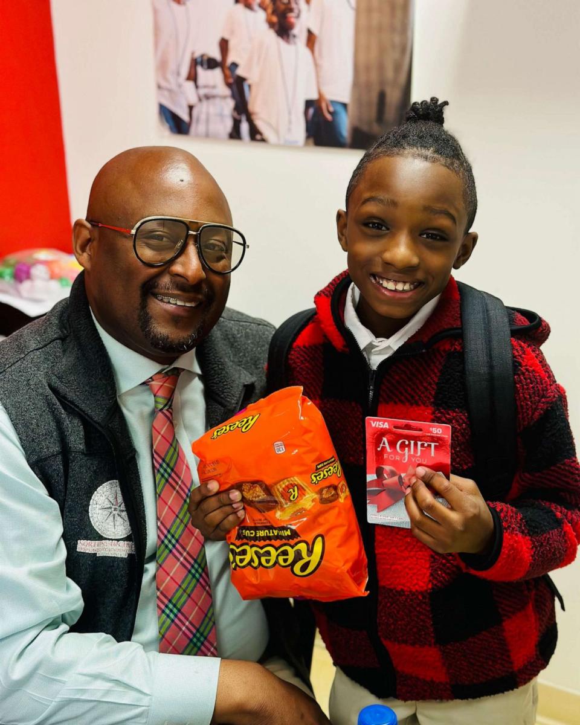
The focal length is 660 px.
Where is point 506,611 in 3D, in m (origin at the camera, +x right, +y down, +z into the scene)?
(0.38, 0.44, 1.17)

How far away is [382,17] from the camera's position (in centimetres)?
171

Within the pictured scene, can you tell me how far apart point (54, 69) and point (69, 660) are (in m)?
1.96

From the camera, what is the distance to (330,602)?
1283mm

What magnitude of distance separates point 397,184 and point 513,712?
99 centimetres

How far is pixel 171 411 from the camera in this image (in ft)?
4.40

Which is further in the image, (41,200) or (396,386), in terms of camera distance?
(41,200)

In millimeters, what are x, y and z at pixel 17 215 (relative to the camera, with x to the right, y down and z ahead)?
(-937, -505, 2277)

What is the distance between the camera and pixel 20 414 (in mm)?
1172

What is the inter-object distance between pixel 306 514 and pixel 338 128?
1.19m

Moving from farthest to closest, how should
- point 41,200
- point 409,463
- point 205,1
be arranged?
point 41,200 > point 205,1 > point 409,463

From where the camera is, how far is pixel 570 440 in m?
1.09

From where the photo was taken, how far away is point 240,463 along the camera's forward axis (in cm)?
112

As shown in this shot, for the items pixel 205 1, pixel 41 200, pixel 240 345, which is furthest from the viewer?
pixel 41 200

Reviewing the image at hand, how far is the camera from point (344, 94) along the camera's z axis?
1812 mm

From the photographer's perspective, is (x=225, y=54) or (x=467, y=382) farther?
(x=225, y=54)

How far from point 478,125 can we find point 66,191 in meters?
1.49

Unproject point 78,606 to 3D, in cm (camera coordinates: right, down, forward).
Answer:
(-38, 44, 119)

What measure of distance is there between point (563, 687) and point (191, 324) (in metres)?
1.65

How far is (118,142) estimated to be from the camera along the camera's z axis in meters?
2.26

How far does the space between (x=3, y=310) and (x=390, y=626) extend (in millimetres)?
1585

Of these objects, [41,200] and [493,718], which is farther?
[41,200]

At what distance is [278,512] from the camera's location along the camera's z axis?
111 centimetres
